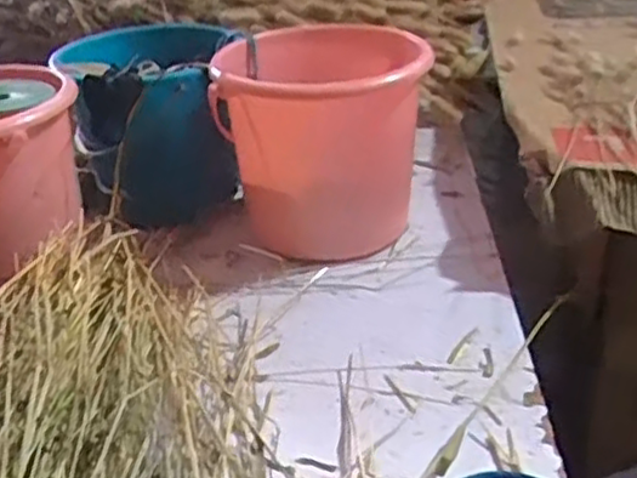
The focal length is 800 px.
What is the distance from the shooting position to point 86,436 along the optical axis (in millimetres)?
582

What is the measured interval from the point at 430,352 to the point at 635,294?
240 millimetres

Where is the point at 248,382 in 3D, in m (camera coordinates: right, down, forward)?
(-0.059, 0.120, 0.667)

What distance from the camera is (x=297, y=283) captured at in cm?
79.0

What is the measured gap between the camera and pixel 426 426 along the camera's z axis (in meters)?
0.607

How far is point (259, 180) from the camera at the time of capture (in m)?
0.826

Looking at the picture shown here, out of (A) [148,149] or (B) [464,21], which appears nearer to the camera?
(A) [148,149]

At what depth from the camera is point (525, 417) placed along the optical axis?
605 millimetres

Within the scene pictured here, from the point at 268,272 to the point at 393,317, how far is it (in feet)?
0.454

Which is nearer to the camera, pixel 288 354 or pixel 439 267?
pixel 288 354

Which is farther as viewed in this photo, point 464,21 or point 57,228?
point 464,21

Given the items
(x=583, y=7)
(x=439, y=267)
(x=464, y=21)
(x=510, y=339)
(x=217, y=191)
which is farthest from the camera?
(x=464, y=21)

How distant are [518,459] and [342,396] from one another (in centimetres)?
14.5

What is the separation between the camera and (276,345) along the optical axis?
0.713 metres

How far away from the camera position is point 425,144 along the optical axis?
1.065 metres

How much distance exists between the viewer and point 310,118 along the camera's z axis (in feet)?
2.402

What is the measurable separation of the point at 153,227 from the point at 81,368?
305 millimetres

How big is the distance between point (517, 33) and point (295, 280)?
52.6 centimetres

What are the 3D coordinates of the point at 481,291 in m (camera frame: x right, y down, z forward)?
(0.154, 0.050, 0.767)

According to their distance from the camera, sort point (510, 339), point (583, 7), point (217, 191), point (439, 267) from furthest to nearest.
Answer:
point (583, 7)
point (217, 191)
point (439, 267)
point (510, 339)

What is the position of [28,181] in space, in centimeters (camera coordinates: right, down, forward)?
(-26.6, -5.3, 72.9)

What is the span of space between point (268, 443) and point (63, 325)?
0.634 feet

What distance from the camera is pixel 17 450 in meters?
0.525
